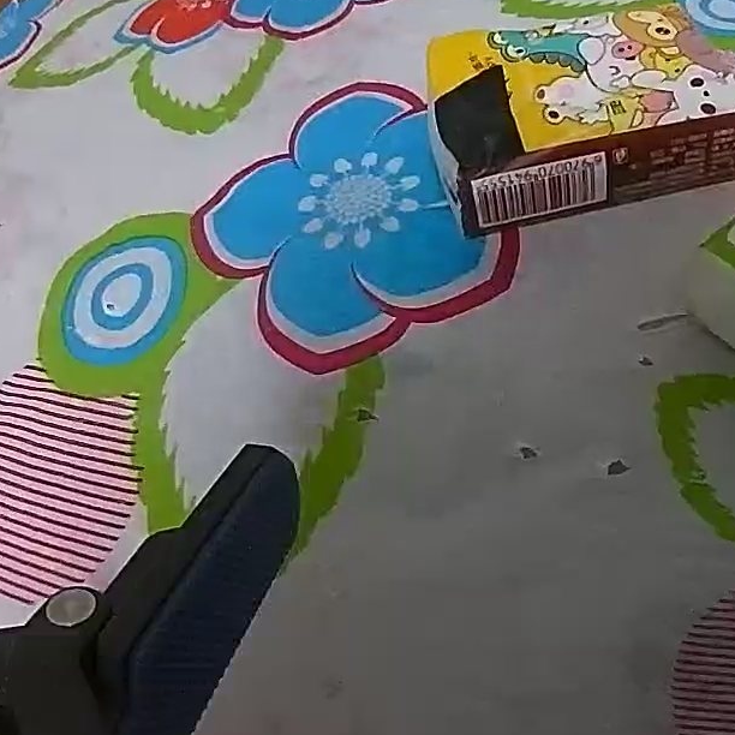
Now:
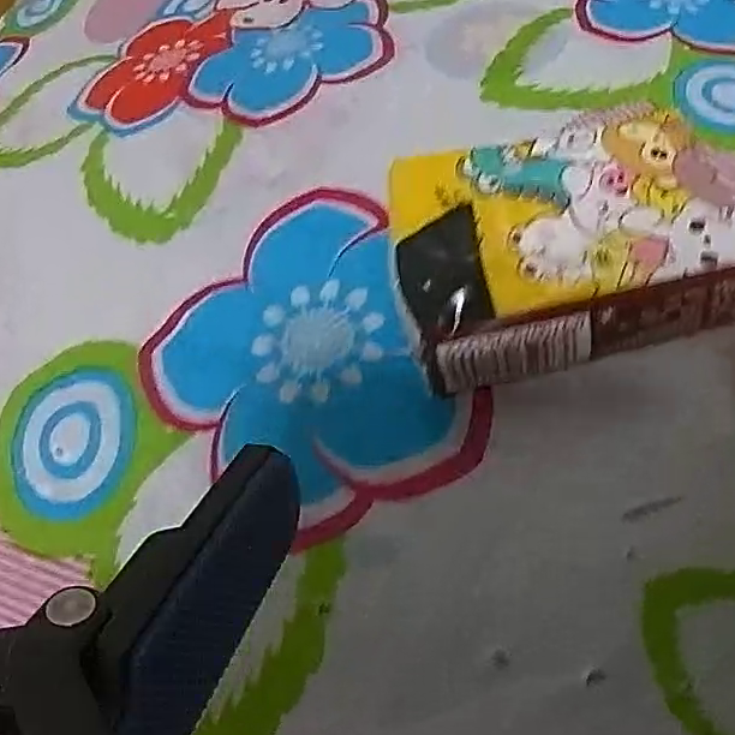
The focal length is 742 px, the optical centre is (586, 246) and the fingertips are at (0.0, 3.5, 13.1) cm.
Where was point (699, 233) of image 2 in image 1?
[699, 88]
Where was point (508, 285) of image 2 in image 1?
[534, 126]
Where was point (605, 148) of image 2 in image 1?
[616, 26]
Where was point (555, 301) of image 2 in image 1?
[575, 139]
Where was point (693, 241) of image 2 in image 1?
[694, 94]
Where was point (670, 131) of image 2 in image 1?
[672, 17]
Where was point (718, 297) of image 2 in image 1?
[718, 144]
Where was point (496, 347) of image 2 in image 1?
[524, 181]
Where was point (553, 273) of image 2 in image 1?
[573, 117]
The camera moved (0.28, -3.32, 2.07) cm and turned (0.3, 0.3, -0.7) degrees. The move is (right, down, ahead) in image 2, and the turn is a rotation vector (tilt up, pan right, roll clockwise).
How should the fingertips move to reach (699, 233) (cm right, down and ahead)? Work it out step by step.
In image 1: (699, 88)
Lens distortion: small
Corrected for the turn = (699, 88) rotated by (-0.3, -0.3, 0.7) degrees = (697, 94)
Disparity in y = 94 - 233 = -139 px
Pixels from centre = 94 - 246 = -152 px
Depth = (focal length · move down - pixels from centre · move ahead) / disparity = (742 · (-3.32) - (-152) · 2.07) / (-139) = (-2463.44 - (-314.64)) / (-139) = -2148.8 / (-139) = 15.5 cm
Right of the camera = (x - centre x) · depth / focal length = (699 - 586) · 15.5 / 742 = 2.4 cm
Down from the camera = (y - centre y) · depth / focal length = (233 - 246) · 15.5 / 742 = -0.3 cm
Offset = (right, down, depth) - fingertips = (2.4, -0.3, 15.5) - (0.0, 3.5, 13.1) = (2.4, -3.8, 2.4) cm
Would the fingertips close on that exact spot? no
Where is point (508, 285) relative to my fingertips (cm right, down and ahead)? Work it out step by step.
In image 1: (534, 126)
Lens distortion: small
Corrected for the turn = (534, 126) rotated by (-0.3, -0.3, 0.7) degrees = (532, 129)
Disparity in y = 129 - 285 = -156 px
Pixels from centre = 129 - 246 = -117 px
Depth = (focal length · move down - pixels from centre · move ahead) / disparity = (742 · (-3.32) - (-117) · 2.07) / (-156) = (-2463.44 - (-242.19)) / (-156) = -2221.25 / (-156) = 14.2 cm
Right of the camera = (x - centre x) · depth / focal length = (508 - 586) · 14.2 / 742 = -1.5 cm
Down from the camera = (y - centre y) · depth / focal length = (285 - 246) · 14.2 / 742 = 0.7 cm
Offset = (right, down, depth) - fingertips = (-1.5, 0.7, 14.2) - (0.0, 3.5, 13.1) = (-1.5, -2.8, 1.1) cm
Would the fingertips close on that exact spot? no
